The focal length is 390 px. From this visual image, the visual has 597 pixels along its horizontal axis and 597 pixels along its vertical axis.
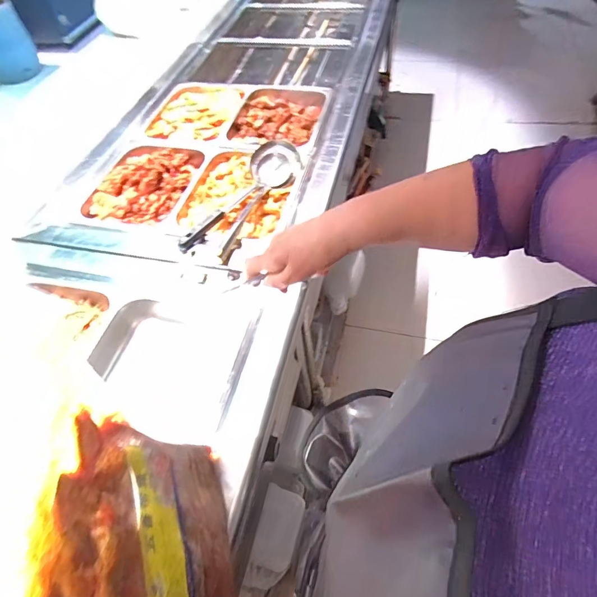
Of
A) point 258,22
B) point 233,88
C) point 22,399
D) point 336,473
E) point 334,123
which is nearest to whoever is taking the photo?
point 336,473

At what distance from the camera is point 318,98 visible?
1147 mm

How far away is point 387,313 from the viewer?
157.4 centimetres

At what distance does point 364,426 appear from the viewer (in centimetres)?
45.0

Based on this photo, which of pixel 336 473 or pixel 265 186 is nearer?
pixel 336 473

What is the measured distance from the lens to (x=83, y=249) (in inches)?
32.37

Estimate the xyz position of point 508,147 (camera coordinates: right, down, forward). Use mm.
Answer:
(1287, -923, 2394)

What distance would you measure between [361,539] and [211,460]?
15.15 inches

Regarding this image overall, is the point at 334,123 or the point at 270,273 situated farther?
the point at 334,123

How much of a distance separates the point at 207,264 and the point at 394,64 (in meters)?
2.204

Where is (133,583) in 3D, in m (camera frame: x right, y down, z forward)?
(-0.125, 0.215, 0.295)

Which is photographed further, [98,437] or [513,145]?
[513,145]

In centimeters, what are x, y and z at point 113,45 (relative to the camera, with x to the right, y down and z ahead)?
(-77.8, -106.1, 164.0)

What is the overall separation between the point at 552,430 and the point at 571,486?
0.025 meters

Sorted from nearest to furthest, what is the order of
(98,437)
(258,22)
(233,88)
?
(98,437) → (233,88) → (258,22)

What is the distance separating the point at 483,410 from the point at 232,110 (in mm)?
1178

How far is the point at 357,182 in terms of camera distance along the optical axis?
1421 mm

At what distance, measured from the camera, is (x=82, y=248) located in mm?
824

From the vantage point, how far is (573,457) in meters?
0.168

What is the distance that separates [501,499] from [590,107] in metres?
2.772

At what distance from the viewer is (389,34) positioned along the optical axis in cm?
205.8

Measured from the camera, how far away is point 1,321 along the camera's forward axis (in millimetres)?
778

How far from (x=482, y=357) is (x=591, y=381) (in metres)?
0.052
